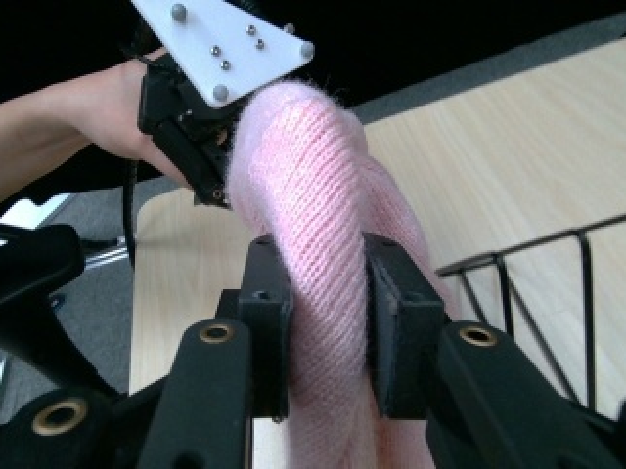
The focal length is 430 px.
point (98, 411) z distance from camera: 56 mm
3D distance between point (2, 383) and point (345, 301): 1537 mm
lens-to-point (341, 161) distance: 91 mm
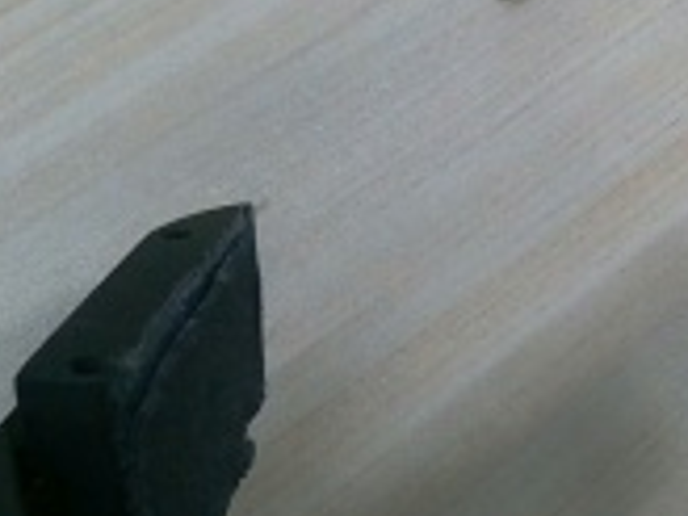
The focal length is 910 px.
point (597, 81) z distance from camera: 141 mm
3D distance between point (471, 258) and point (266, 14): 51 mm
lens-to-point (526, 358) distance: 129 mm
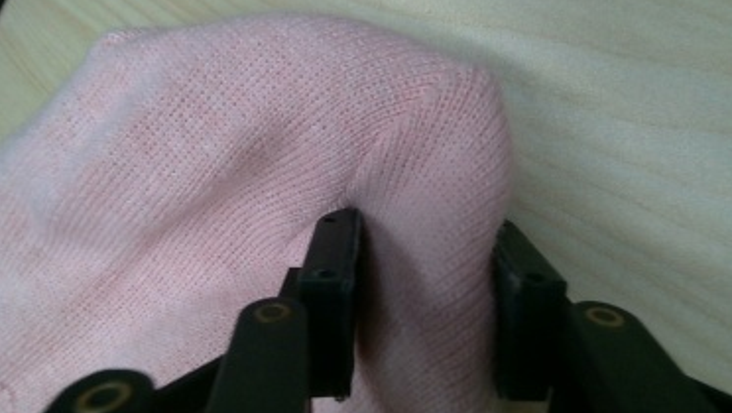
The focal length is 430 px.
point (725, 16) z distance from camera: 97 mm
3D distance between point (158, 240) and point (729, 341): 137 mm
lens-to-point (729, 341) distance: 94 mm
